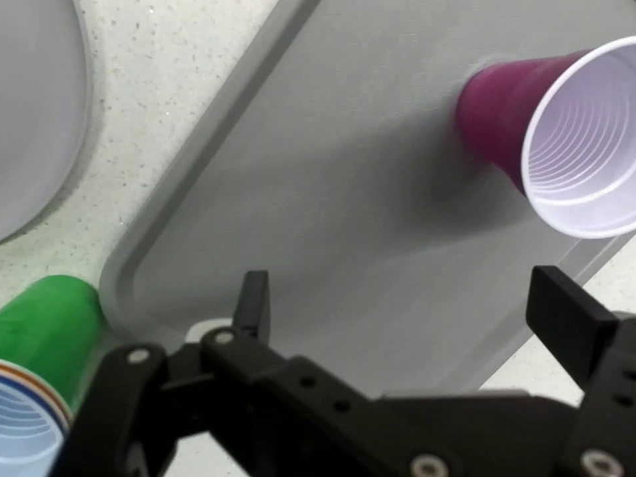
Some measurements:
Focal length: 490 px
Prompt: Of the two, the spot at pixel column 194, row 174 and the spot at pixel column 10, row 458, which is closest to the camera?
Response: The spot at pixel column 10, row 458

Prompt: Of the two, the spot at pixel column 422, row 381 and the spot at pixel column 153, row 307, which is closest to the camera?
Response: The spot at pixel column 153, row 307

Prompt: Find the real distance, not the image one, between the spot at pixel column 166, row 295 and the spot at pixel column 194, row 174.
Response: 3.9 inches

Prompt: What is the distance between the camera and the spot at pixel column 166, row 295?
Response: 14.5 inches

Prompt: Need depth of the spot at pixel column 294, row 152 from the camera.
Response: 13.2 inches

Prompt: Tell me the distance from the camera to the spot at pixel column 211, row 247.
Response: 14.1 inches

